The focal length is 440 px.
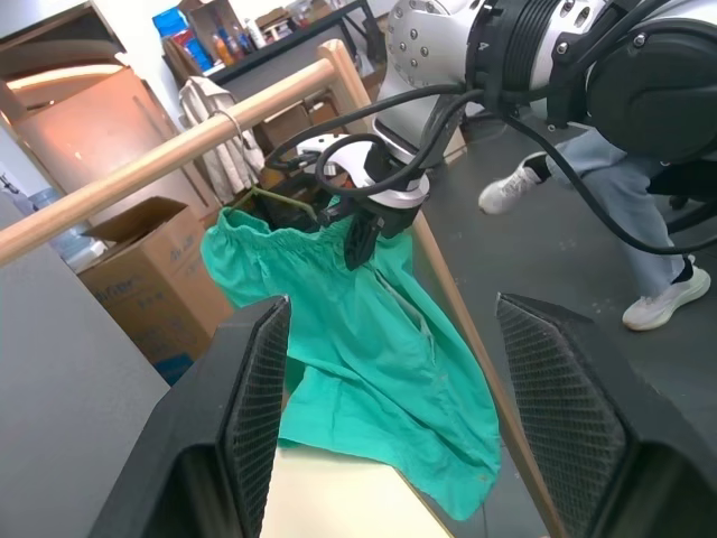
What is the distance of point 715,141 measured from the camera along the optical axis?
203 millimetres

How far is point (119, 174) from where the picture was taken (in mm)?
414

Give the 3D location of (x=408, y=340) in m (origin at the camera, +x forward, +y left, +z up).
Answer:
(0.395, -0.045, -0.061)

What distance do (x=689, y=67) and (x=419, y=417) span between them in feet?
1.04

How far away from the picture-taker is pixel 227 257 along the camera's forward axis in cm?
38.9

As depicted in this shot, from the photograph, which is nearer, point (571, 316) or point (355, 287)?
point (571, 316)

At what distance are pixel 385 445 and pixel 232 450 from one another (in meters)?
0.34

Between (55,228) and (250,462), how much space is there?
0.42 meters

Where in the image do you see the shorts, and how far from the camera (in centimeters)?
(359, 359), 41.8 centimeters

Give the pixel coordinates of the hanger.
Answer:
(289, 201)

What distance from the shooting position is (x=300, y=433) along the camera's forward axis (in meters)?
0.37

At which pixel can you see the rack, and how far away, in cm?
(147, 168), 42.2 cm

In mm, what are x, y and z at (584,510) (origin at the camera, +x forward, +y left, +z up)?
(70, -36, -38)

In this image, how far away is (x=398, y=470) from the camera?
13.88 inches

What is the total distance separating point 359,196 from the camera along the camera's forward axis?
0.33m

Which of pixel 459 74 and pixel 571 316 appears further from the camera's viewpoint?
pixel 459 74

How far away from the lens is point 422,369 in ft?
1.30

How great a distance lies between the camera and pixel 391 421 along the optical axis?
39.8 centimetres

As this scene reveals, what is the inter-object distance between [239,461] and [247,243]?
337 millimetres

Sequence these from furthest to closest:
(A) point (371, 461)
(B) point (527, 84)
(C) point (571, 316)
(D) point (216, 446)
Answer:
(A) point (371, 461) > (B) point (527, 84) > (C) point (571, 316) > (D) point (216, 446)
